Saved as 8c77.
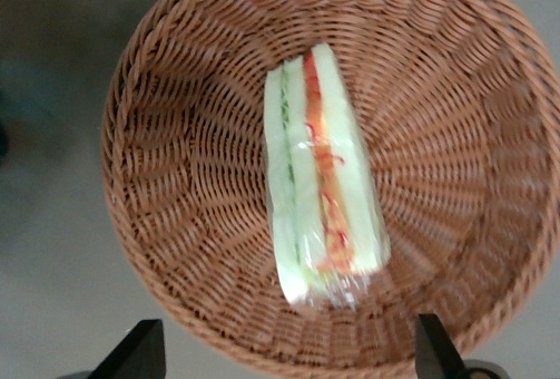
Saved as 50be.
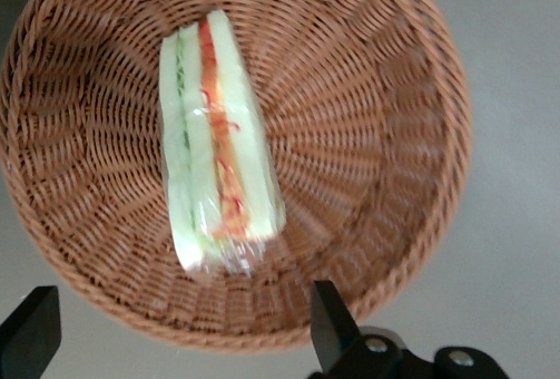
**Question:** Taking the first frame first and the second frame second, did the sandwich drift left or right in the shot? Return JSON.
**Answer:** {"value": "left"}

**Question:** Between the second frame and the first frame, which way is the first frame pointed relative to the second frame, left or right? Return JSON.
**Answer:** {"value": "left"}

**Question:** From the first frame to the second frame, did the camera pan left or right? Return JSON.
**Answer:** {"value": "right"}

